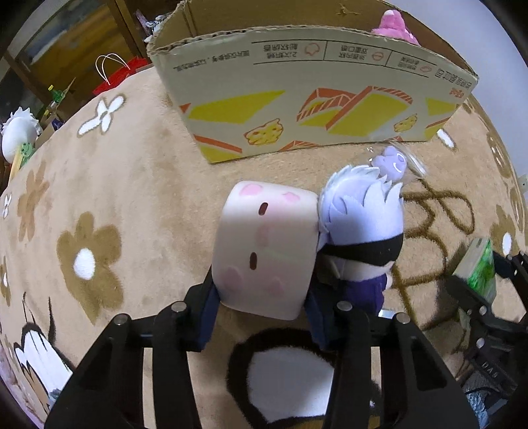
[request] To lose sight of the red bag at x=118, y=76 as quickly as possible by panning, which way should the camera go, right or left?
[reply] right
[request] Suppose wrapping paper unrolled sideways across the frame reached the white-haired doll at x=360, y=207 first and the pink-and-white cube plush second. Which edge, right or left, did it start at?
[reply] right
[request] Should someone behind the camera, looking the same way, grab the white-haired doll with their left or right hand if they want to reach across their body?
[reply] left
[request] Does the red bag at x=118, y=76 appear somewhere other than right of the photo's centre?
[reply] yes
